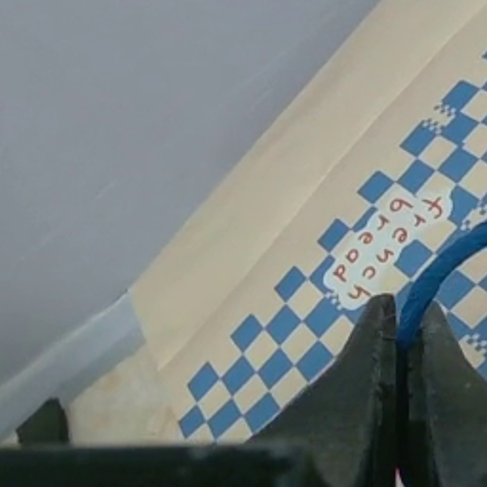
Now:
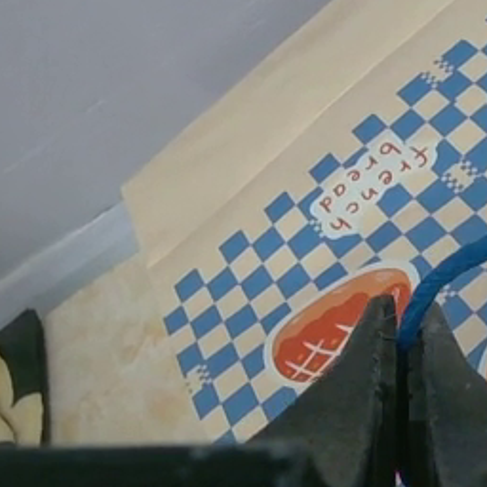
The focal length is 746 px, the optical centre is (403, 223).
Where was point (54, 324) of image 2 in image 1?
[77, 413]
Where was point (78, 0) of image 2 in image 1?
[82, 83]
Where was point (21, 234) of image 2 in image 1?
[42, 322]
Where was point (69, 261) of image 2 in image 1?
[92, 346]
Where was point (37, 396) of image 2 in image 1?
out of view
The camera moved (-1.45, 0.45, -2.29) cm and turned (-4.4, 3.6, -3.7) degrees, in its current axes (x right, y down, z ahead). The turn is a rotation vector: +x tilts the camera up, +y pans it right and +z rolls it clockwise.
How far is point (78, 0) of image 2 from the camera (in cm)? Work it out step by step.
Match in image 1: (82, 83)
Lens distortion: small
With the camera's turn undone = (82, 83) rotated by (4.4, -3.6, 3.7) degrees = (30, -6)
Shift in x = 30 - 78 = -48 px
Pixels from centre = 30 - 403 = -373 px
Depth = (focal length * move right - pixels from centre * move ahead) / shift = (746 * (-1.45) - (-373) * (-2.29)) / (-48) = (-1081.7 - 854.17) / (-48) = -1935.87 / (-48) = 40.3 cm
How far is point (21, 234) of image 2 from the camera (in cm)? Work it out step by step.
Match in image 1: (42, 322)
Lens distortion: small
With the camera's turn undone = (42, 322) rotated by (4.4, -3.6, 3.7) degrees = (-19, 241)
Shift in x = -19 - 21 = -40 px
Pixels from centre = -19 - 403 = -422 px
Depth = (focal length * move right - pixels from centre * move ahead) / shift = (746 * (-1.45) - (-422) * (-2.29)) / (-40) = (-1081.7 - 966.38) / (-40) = -2048.08 / (-40) = 51.2 cm
